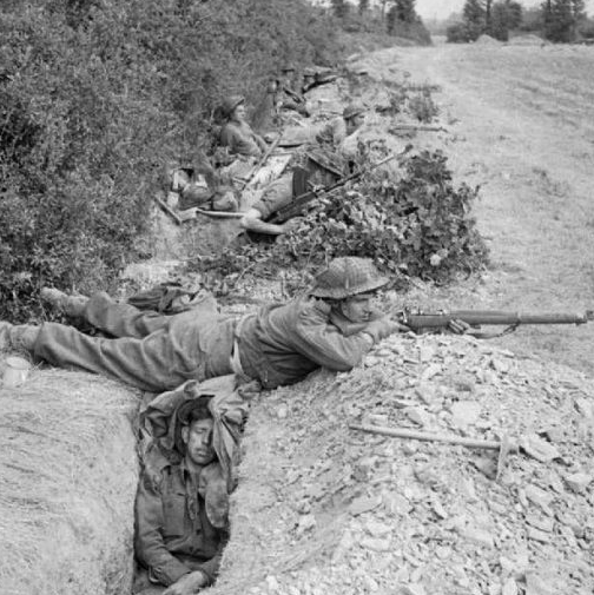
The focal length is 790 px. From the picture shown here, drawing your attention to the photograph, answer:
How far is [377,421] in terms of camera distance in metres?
4.70

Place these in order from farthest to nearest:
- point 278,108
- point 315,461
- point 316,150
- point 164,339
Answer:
point 278,108, point 316,150, point 164,339, point 315,461

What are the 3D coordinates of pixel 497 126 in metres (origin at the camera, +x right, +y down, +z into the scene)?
(4.12, -3.51, 16.30)

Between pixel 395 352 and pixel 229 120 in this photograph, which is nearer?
pixel 395 352

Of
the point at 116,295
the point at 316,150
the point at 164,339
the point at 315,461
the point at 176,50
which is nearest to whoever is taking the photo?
the point at 315,461

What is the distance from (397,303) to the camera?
768 cm

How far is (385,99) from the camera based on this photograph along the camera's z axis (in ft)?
55.5

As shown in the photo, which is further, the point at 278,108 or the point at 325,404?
the point at 278,108

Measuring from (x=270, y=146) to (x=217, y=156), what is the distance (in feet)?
3.99

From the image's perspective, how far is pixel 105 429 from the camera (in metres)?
5.25

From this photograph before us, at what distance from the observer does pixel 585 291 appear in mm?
8109

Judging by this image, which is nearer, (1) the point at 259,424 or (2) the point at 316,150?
(1) the point at 259,424

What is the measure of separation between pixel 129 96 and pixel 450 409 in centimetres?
583

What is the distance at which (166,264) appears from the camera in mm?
8414

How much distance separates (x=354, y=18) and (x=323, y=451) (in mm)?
33161

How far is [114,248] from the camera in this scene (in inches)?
309

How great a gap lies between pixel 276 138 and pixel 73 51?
5.52 meters

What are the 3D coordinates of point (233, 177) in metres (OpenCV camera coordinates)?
(-0.86, -1.63, 10.72)

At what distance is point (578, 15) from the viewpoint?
3973 cm

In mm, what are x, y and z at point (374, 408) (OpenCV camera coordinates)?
(474, 681, 4849)

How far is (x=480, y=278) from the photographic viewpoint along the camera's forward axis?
27.4ft

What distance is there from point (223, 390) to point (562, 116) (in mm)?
14435

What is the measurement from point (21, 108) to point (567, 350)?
528 centimetres
